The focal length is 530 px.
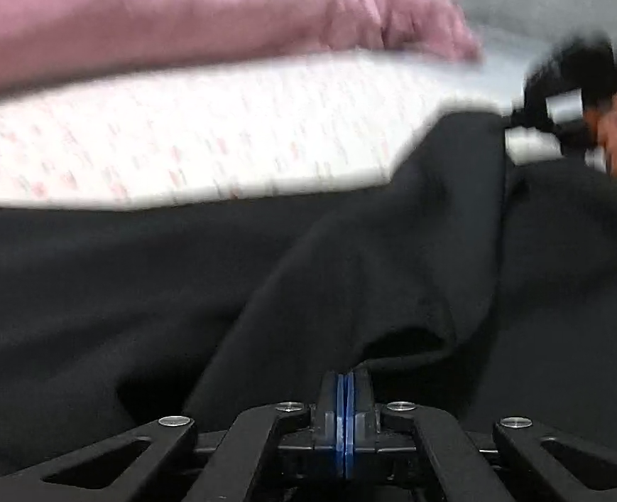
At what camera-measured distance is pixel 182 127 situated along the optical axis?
0.47 meters

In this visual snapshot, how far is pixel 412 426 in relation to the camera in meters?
0.10

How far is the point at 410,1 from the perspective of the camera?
959mm

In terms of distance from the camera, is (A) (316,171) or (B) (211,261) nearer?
(B) (211,261)

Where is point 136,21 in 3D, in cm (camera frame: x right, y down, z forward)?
(-22.8, -29.6, 62.0)

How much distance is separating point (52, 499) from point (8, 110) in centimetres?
54.1

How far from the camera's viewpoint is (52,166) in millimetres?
370

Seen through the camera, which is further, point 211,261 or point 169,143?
point 169,143

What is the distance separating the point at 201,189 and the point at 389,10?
0.77 meters

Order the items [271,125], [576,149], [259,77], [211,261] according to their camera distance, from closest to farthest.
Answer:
[211,261], [576,149], [271,125], [259,77]

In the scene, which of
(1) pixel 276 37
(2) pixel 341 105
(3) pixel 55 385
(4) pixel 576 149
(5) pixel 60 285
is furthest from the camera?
(1) pixel 276 37

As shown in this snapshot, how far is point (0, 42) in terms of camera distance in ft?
1.64

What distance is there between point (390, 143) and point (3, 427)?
0.40 metres

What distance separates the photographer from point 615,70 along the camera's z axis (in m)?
0.32

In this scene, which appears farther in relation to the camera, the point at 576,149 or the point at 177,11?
the point at 177,11

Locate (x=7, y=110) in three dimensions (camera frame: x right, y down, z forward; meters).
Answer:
(-0.324, -0.148, 0.487)

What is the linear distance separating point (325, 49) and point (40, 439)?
0.86 metres

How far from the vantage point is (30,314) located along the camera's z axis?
0.21m

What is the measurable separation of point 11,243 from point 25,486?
0.698 feet

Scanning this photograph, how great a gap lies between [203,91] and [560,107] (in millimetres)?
398

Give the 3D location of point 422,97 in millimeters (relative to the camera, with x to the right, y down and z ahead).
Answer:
(153, -210, 690)

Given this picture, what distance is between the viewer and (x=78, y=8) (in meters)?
0.56

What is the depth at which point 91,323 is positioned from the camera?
207mm
